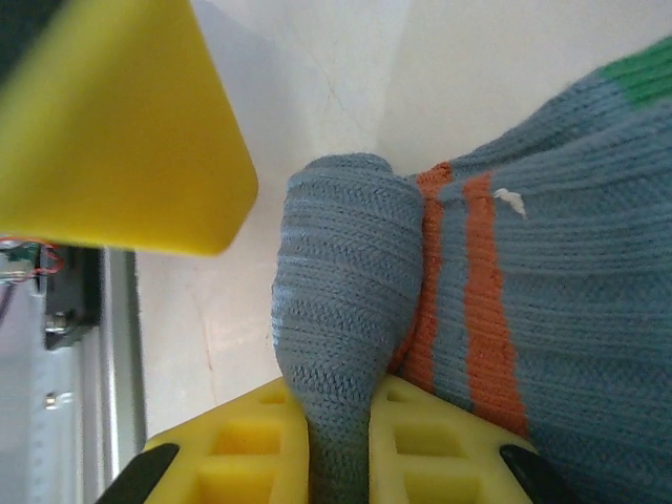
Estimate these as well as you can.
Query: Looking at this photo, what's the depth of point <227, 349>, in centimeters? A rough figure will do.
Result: 15 cm
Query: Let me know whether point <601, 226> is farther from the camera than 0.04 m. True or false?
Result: true
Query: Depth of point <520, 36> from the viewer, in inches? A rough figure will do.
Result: 3 in
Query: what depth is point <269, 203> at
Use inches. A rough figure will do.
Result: 5 in
